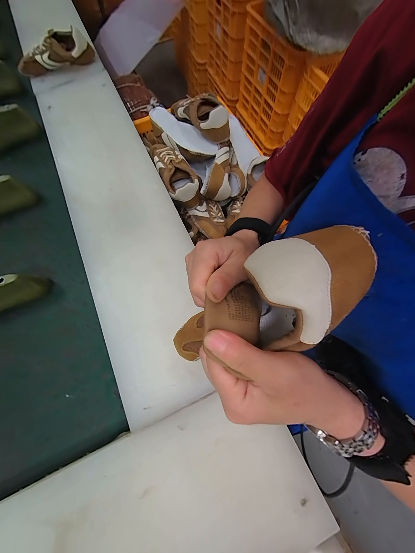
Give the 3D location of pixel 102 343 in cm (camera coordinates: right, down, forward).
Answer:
(-22.8, 14.5, 42.8)

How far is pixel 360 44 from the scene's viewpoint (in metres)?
0.163

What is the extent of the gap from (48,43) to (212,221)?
2.399ft

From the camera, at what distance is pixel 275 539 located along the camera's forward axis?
292 mm

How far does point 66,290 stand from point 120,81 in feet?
3.270

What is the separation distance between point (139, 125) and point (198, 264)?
0.813 m

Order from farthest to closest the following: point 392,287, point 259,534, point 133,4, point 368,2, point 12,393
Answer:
point 133,4 > point 368,2 > point 12,393 > point 259,534 > point 392,287

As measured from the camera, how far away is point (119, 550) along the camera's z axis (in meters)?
0.297

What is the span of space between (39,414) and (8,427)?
5.7 cm

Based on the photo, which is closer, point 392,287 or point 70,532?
point 392,287

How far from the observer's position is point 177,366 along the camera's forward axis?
0.370 meters

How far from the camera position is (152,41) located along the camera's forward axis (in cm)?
118.4

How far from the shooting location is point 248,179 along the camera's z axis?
599mm

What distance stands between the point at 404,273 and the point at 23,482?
641 mm

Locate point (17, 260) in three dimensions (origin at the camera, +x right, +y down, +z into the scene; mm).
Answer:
(-498, -41, 516)

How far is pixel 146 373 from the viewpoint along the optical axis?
37.0 cm

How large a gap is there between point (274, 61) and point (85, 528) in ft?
4.878

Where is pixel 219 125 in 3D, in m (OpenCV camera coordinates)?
(0.033, -0.418, 0.546)

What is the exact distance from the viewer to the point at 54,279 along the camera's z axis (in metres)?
0.482

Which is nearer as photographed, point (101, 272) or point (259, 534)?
point (259, 534)

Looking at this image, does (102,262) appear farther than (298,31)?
No

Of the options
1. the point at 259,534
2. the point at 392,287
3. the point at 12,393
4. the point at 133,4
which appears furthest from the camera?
the point at 133,4

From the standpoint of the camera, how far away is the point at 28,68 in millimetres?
635
